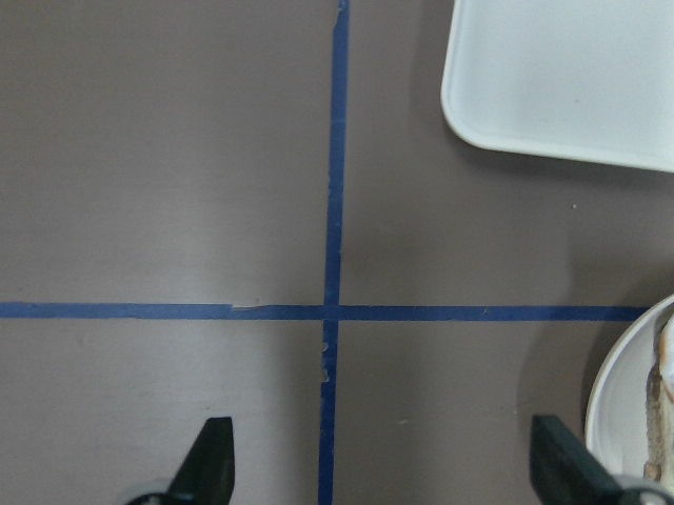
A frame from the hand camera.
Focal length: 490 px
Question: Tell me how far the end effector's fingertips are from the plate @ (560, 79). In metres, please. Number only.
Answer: 0.251

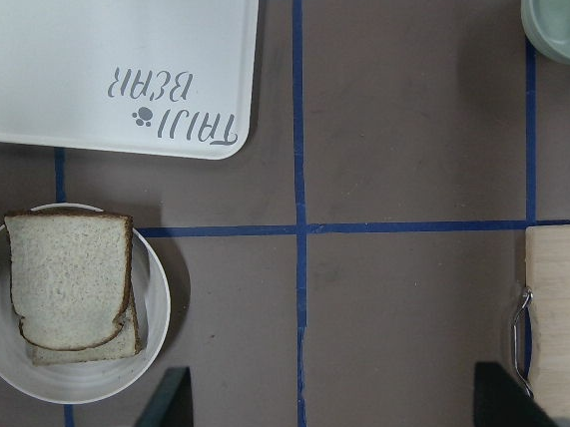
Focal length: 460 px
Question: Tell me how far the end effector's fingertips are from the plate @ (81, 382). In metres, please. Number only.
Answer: 0.409

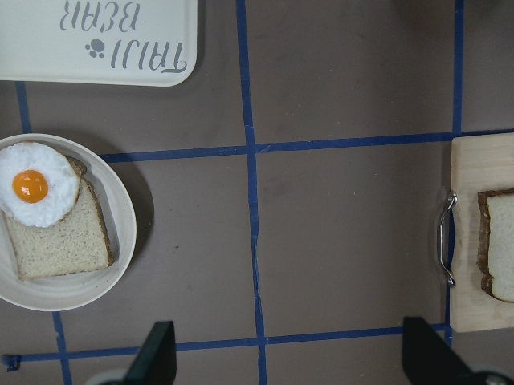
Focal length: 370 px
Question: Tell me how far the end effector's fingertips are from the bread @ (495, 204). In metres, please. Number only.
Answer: 0.359

